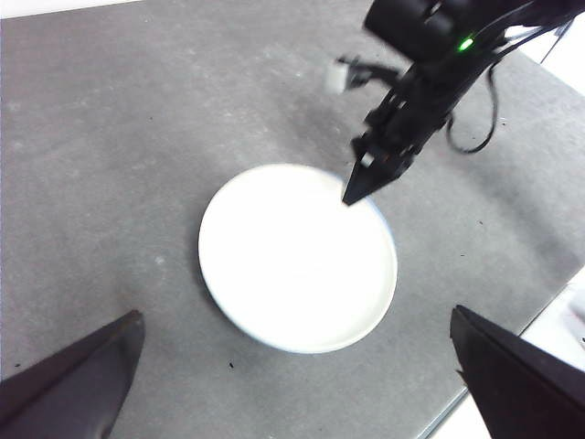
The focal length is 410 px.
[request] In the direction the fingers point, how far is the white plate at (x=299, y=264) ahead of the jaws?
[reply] 303 mm.
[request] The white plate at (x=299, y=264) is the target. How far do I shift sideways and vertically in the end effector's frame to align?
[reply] Left by 1 mm and down by 134 mm.
